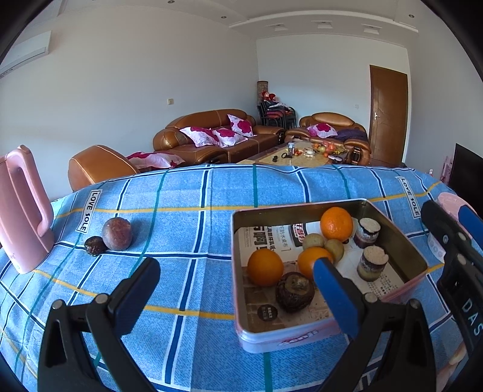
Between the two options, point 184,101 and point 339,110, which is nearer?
point 184,101

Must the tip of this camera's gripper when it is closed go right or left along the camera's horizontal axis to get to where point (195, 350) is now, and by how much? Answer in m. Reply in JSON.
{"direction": "left", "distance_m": 0.034}

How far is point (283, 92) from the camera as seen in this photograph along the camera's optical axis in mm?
3562

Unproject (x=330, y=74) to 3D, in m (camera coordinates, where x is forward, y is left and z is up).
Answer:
(2.805, -1.999, 2.806)

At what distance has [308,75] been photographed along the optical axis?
3071 millimetres

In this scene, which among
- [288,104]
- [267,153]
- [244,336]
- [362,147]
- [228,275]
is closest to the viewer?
[244,336]

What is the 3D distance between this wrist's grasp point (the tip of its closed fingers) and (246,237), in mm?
106

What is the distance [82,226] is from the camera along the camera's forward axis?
25.9cm

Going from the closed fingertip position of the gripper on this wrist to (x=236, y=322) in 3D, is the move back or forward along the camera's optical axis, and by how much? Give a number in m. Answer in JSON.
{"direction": "back", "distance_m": 0.024}

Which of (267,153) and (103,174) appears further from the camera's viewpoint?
(267,153)

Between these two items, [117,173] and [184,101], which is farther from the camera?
[184,101]

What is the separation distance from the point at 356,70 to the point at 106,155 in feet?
14.518

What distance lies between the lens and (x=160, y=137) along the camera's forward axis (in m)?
2.153

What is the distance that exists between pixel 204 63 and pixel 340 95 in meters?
2.785

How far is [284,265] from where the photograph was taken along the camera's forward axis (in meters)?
0.200

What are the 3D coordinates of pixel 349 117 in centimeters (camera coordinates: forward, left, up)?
(303.3, -239.0, 187.9)

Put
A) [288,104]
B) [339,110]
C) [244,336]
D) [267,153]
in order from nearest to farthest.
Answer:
[244,336] < [267,153] < [339,110] < [288,104]

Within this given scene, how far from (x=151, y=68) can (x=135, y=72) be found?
256mm

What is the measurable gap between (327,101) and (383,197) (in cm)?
402.5

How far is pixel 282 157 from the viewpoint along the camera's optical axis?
157.7 cm

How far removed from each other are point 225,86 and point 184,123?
139.4 cm

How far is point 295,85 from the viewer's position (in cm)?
332.7

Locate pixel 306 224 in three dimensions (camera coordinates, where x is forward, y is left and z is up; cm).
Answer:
(24.4, -9.8, -2.4)

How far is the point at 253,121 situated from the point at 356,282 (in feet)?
12.056

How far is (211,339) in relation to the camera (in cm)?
12.9

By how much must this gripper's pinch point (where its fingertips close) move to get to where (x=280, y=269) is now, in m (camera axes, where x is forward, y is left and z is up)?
(0.037, -0.042, -0.026)

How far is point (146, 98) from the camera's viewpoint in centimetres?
192.9
